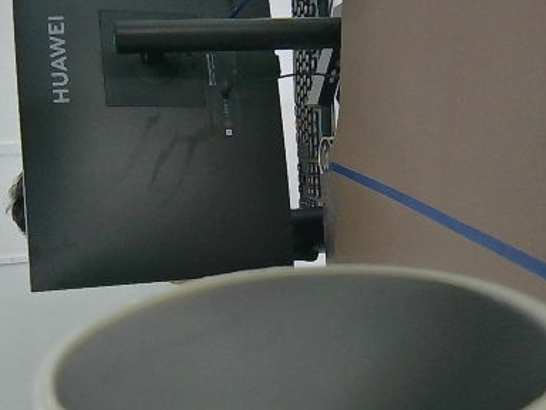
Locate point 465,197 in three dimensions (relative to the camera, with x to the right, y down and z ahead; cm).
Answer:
(14.4, -0.6, 49.5)

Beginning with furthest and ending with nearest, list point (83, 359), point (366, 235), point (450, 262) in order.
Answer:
point (366, 235) → point (450, 262) → point (83, 359)

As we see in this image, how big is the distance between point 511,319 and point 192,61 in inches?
29.05

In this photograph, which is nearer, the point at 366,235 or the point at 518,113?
the point at 518,113

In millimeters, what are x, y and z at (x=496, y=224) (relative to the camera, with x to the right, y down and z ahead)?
(155, 14, 458)

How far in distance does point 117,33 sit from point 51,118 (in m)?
0.129

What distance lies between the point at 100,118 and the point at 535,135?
1.722 feet

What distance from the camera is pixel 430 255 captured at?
55.0 centimetres

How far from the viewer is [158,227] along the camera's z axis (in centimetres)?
78.4

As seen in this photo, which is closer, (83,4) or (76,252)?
(76,252)

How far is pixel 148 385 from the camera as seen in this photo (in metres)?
0.126

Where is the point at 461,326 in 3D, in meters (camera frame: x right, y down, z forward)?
(0.040, 0.026, 0.137)

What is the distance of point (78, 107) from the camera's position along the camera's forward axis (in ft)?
2.561

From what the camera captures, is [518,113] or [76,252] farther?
[76,252]

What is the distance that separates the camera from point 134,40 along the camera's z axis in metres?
0.740

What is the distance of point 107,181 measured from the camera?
2.543 feet

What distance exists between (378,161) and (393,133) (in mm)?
42

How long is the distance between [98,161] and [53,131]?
0.061 m

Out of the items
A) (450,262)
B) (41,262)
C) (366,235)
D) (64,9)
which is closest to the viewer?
(450,262)

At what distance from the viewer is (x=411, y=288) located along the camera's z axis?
14.3 centimetres

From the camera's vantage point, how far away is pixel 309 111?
108.8 centimetres

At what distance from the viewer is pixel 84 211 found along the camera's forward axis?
2.505 feet

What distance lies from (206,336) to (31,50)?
0.728m
